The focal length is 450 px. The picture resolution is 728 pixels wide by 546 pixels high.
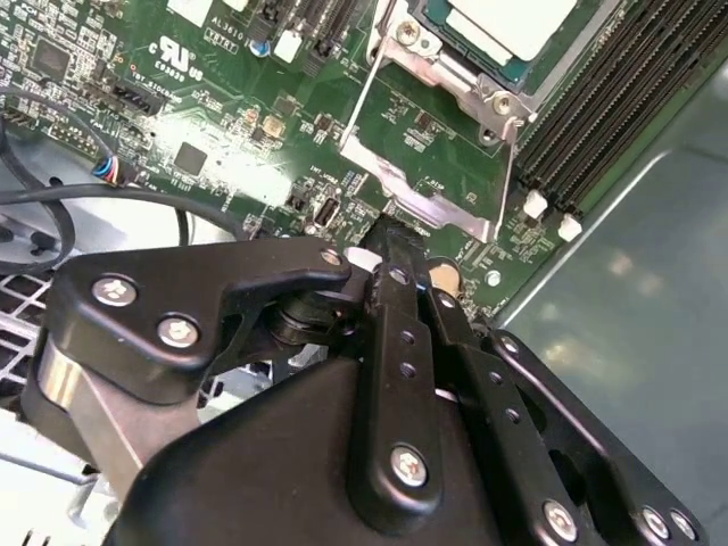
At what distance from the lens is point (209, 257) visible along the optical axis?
93 millimetres

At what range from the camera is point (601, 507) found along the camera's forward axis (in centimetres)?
8.9

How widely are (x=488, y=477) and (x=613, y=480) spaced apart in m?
0.032

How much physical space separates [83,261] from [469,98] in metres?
0.151

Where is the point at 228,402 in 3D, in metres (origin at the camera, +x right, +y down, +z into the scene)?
(-0.043, 0.042, 0.143)

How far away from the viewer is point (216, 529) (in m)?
0.052

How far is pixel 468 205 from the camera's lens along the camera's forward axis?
20.4 centimetres

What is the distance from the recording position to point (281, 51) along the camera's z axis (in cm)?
15.4

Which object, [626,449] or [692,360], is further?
[692,360]

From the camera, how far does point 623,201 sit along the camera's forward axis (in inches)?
7.72

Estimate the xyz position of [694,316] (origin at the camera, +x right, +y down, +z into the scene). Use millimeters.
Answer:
(108, 15, 145)

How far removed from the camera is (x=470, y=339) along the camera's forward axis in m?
0.120

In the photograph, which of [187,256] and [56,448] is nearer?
[187,256]

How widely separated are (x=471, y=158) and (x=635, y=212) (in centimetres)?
7.2

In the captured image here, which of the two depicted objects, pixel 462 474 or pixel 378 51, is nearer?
pixel 462 474

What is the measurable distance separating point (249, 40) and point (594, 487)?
0.581 feet

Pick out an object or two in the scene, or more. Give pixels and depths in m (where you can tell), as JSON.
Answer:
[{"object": "cpu", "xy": [512, 22], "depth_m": 0.162}, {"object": "metal plate", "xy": [421, 204], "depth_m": 0.141}, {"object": "thin wire lever", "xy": [358, 102]}]

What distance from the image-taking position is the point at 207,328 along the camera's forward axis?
0.075 metres
